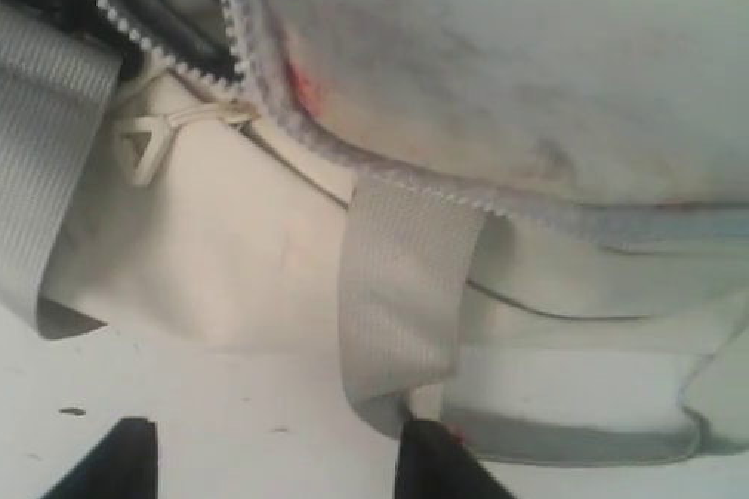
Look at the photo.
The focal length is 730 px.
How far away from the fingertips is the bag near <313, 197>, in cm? 10.5 centimetres
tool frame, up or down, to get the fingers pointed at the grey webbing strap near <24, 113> Up
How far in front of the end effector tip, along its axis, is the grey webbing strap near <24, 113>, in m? 0.103 metres
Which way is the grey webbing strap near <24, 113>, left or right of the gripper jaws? Left
